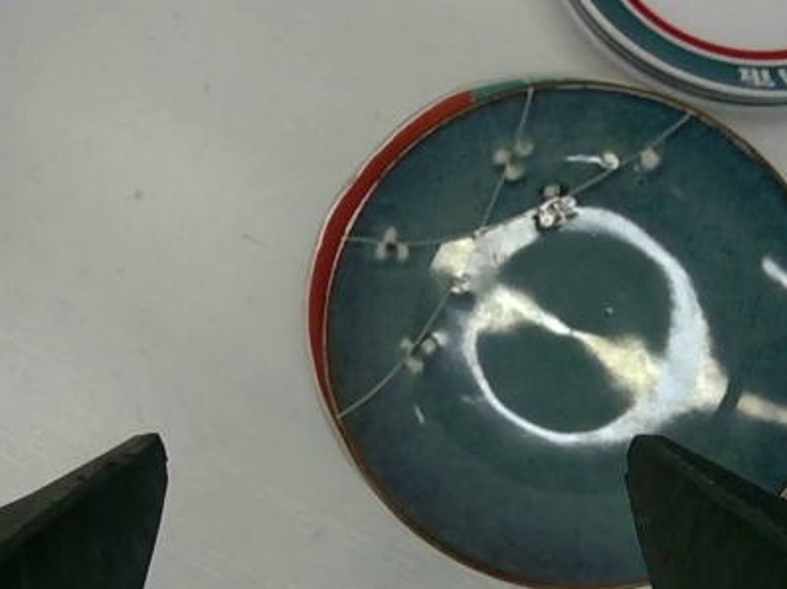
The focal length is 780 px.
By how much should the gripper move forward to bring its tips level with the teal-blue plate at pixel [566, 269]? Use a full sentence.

Depth-wise, along the approach, the teal-blue plate at pixel [566, 269] lies in front of the fingers by 0.169 meters.

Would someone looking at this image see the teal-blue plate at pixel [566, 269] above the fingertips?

Yep.

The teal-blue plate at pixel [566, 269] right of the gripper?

Yep.

